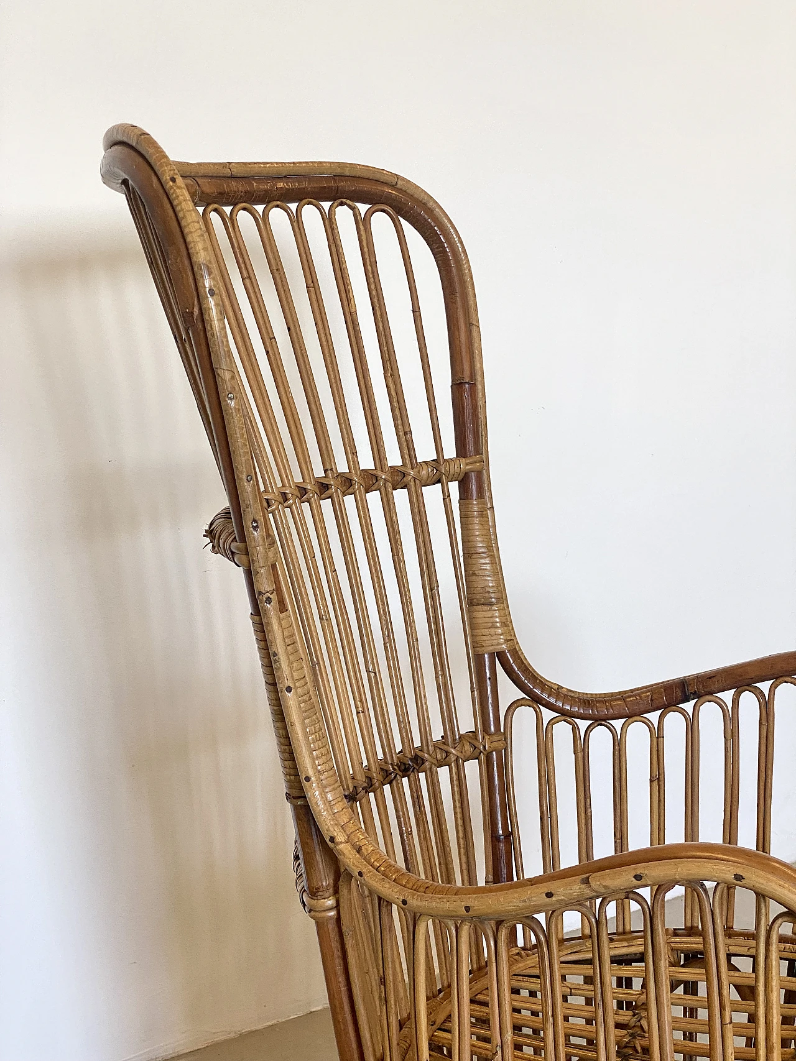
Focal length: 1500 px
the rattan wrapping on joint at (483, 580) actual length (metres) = 0.14
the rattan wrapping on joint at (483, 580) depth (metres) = 1.42
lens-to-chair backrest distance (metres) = 1.34
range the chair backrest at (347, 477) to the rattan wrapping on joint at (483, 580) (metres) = 0.18
